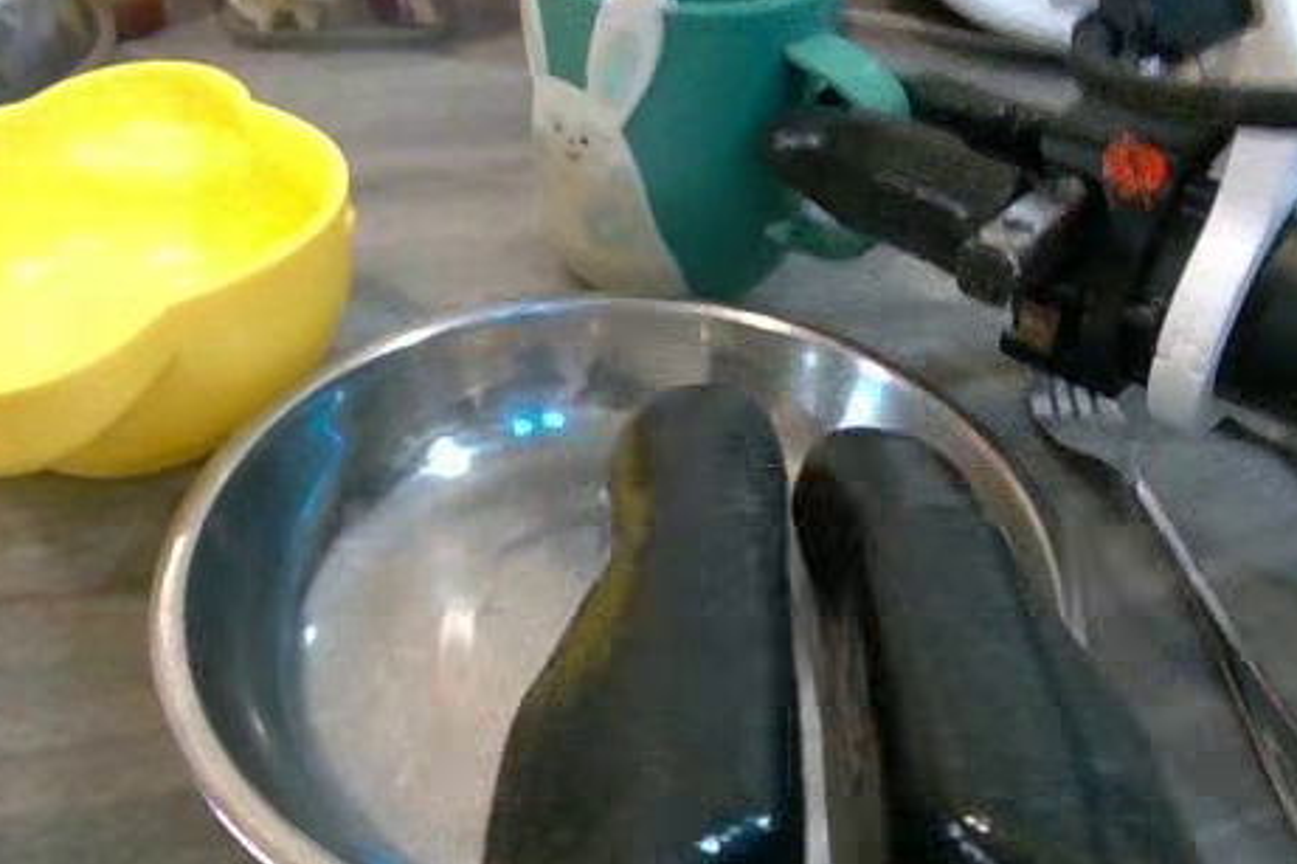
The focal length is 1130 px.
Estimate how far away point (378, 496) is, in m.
0.241
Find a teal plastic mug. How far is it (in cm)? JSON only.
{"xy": [679, 18], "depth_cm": 25.1}
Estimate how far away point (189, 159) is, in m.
0.297
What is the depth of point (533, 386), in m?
0.266
